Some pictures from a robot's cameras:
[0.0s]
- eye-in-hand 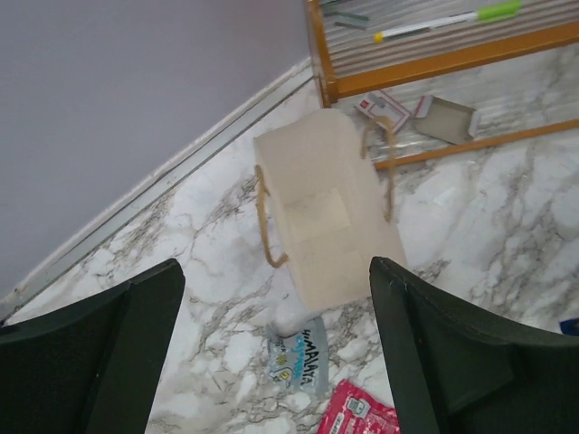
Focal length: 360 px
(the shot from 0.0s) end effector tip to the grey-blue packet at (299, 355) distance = 31.0 centimeters
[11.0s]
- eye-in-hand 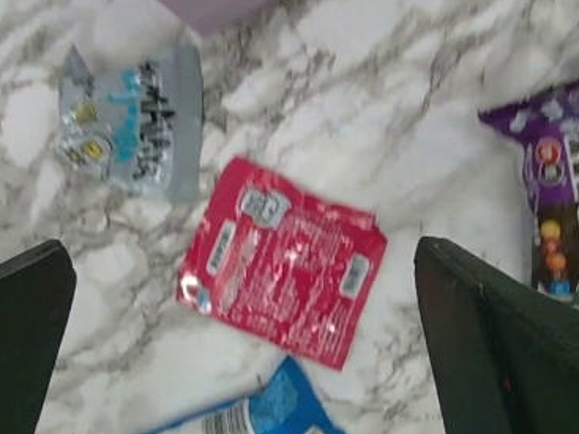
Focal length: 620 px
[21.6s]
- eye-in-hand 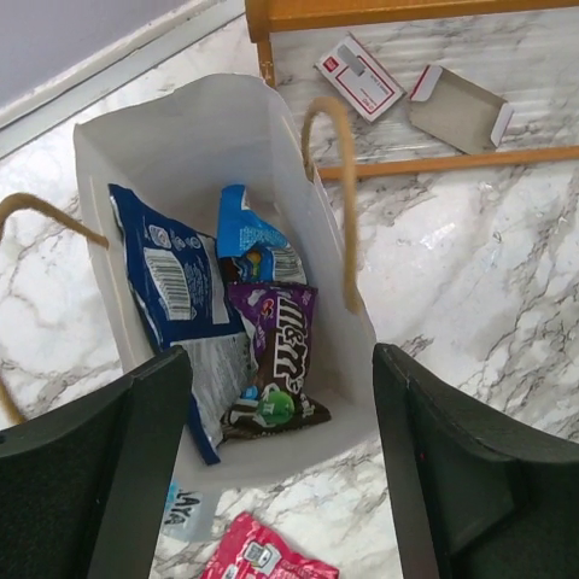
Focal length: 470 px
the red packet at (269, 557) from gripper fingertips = 27.7 centimeters
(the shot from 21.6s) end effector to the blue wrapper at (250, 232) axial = 13.3 centimeters
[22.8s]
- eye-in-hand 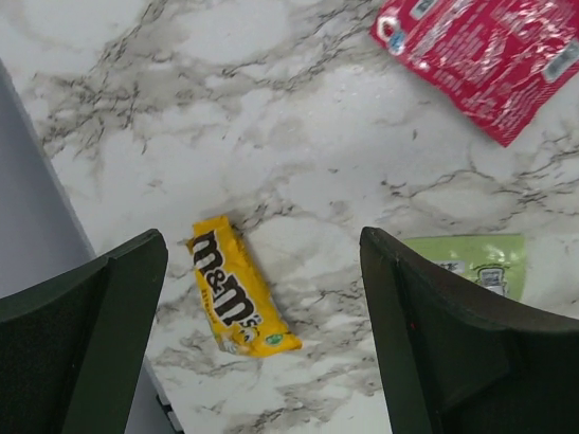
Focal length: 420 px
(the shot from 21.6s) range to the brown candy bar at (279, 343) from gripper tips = 13.1 centimeters
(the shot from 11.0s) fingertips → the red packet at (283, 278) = 19.4 centimeters
